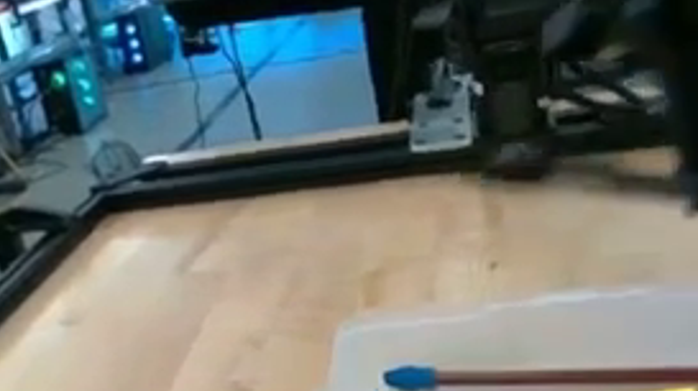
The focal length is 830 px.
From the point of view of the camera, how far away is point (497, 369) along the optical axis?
0.415m

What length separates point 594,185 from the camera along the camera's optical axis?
623 millimetres

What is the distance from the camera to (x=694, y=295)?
0.456 meters

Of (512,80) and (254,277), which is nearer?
(254,277)

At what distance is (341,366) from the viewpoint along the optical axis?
1.430 ft

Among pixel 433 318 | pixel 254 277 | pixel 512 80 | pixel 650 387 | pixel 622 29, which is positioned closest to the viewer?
pixel 622 29

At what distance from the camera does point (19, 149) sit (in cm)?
368.7

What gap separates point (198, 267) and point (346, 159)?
0.182 m

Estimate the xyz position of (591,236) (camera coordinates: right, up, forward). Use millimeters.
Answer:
(148, -27, 544)

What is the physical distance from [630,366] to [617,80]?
0.374 m

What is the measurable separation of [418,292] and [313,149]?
0.923 feet

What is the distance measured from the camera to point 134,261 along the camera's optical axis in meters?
0.621

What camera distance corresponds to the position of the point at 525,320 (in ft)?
1.490

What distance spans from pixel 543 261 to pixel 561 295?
45 mm

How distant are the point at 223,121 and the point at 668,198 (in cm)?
292.4

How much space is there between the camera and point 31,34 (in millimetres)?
4111

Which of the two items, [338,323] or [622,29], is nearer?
[622,29]

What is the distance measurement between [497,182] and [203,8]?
0.676 meters

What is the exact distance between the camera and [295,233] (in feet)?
2.040

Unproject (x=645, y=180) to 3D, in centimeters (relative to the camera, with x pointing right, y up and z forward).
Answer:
(20.3, 0.8, 61.8)

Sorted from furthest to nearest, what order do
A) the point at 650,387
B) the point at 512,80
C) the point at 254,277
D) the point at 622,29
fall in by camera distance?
the point at 512,80
the point at 254,277
the point at 650,387
the point at 622,29

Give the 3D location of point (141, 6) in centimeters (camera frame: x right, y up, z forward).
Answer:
(-110.5, 99.8, 438.6)

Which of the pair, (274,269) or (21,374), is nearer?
(21,374)
